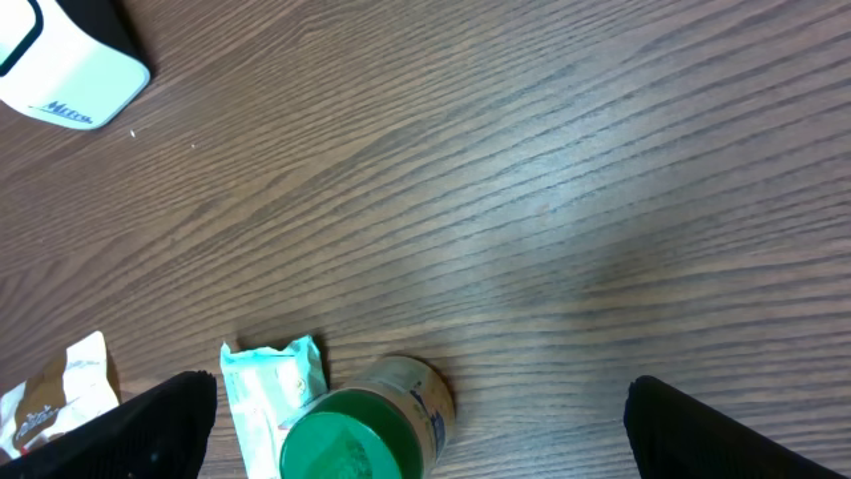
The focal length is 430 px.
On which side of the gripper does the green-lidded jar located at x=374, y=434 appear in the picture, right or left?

left

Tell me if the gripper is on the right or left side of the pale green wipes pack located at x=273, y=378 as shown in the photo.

right

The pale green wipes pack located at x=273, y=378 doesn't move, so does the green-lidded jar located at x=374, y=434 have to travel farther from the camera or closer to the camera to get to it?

farther

